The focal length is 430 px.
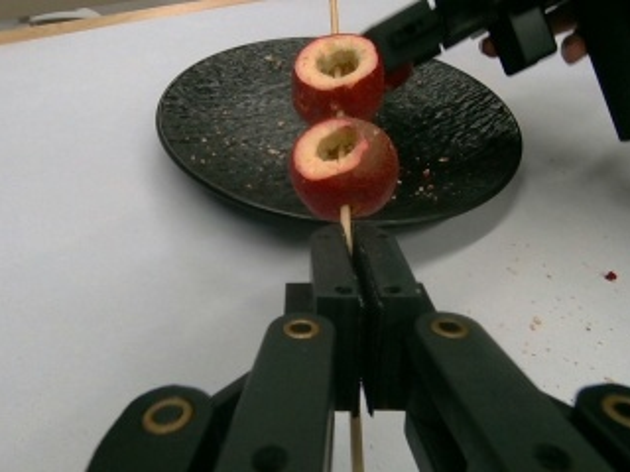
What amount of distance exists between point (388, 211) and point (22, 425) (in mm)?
156

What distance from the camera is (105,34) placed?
0.363 m

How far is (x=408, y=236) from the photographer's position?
0.683 ft

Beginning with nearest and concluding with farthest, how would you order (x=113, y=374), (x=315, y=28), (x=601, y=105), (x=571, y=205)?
(x=113, y=374) → (x=571, y=205) → (x=601, y=105) → (x=315, y=28)

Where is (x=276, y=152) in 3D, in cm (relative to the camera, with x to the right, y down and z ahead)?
(-2.1, -4.6, 23.3)

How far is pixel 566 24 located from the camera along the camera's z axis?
0.774 feet

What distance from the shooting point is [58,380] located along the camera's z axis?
0.144 metres

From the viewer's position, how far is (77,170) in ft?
0.747

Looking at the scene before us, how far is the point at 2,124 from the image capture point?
0.254 meters

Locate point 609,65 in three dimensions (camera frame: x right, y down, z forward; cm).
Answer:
(15.2, -8.8, 22.3)

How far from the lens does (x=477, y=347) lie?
65 mm

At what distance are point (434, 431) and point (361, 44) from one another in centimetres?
9.3

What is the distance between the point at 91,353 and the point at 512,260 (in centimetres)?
18.3

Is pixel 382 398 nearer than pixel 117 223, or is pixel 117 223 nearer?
pixel 382 398

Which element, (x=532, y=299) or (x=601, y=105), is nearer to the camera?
(x=532, y=299)

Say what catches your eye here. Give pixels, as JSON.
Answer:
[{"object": "thin wooden skewer", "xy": [345, 225]}]

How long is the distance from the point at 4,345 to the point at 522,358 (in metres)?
0.194

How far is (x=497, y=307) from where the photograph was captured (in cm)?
18.1
